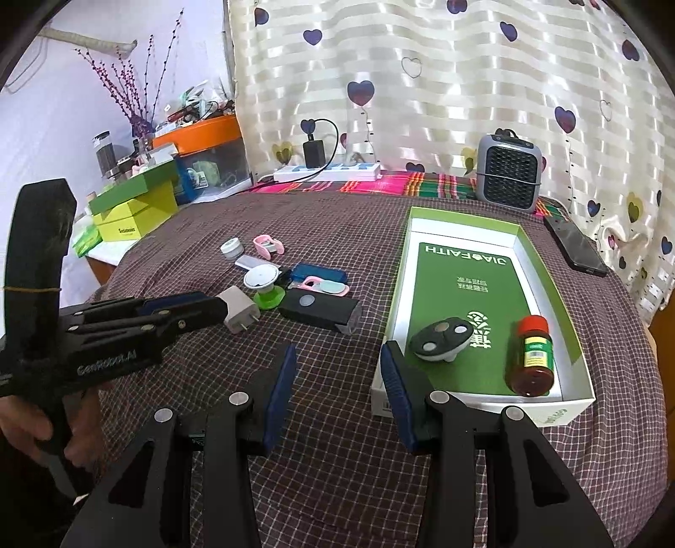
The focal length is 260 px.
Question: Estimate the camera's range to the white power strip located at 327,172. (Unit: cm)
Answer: Close to 54.9 cm.

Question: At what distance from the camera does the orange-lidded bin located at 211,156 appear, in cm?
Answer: I'd estimate 57.3 cm.

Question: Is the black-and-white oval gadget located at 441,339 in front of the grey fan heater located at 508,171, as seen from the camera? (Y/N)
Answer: Y

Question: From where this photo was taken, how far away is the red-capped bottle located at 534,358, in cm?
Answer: 12.3 cm from the camera.

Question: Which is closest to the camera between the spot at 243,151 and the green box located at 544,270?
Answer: Should be the green box located at 544,270.

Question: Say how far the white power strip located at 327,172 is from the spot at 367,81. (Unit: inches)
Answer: I get 9.4 in.

